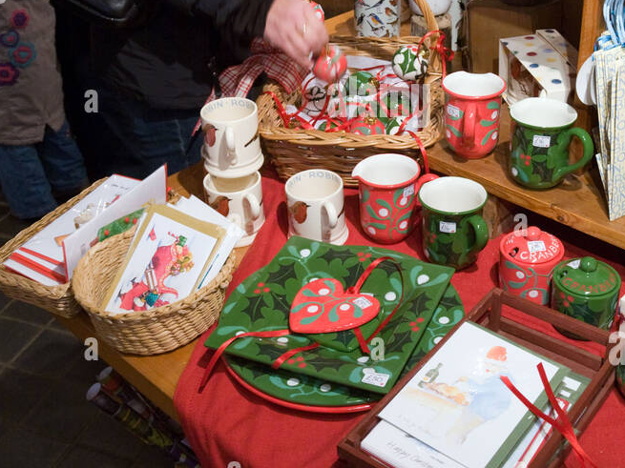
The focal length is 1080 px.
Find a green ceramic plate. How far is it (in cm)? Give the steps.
Position in the image: (329, 391)
Edges: (258, 394), (462, 316)
Apparent span = sqrt((462 - 258)**2 + (394 - 316)**2) = 218 px
True span ~ 28.1 cm
Depth = focal length * true span / apparent span = 1080 * 28.1 / 218 = 139.2 cm
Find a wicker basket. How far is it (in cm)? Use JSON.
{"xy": [345, 143], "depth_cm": 170.8}
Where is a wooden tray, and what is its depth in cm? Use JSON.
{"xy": [543, 462], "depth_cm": 128.2}
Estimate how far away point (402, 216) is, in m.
1.656
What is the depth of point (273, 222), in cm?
173.7
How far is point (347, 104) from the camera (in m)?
1.855
